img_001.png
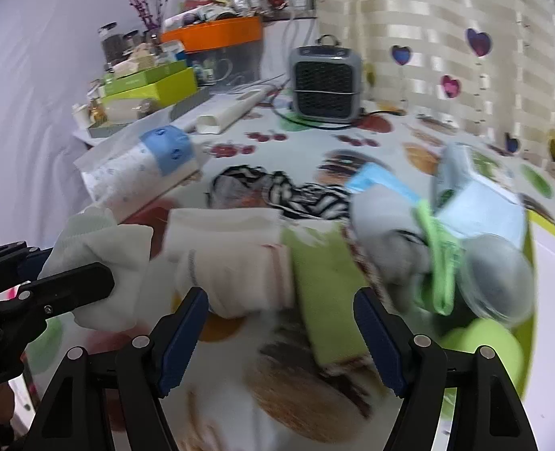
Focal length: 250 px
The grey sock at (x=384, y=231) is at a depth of fifteen centimetres.
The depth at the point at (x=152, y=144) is twenty-six centimetres.
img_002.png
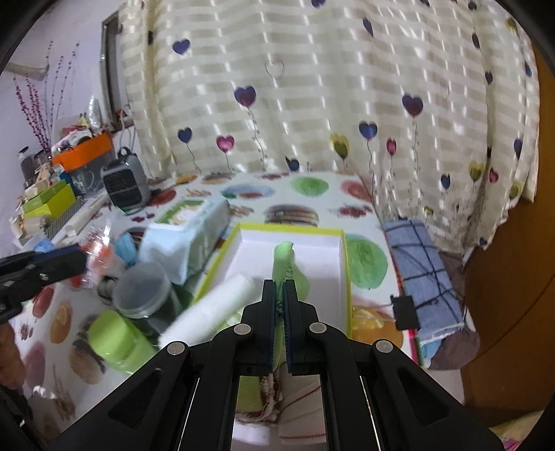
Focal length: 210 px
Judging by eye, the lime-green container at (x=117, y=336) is thirteen centimetres from the camera.
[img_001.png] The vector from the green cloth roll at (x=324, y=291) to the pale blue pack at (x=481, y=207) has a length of fifteen centimetres.
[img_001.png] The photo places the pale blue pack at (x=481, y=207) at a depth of fifteen centimetres.
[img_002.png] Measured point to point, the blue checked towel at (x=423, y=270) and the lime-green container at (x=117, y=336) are sixty-one centimetres apart.
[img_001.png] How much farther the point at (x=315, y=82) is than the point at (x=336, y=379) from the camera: twenty centimetres.
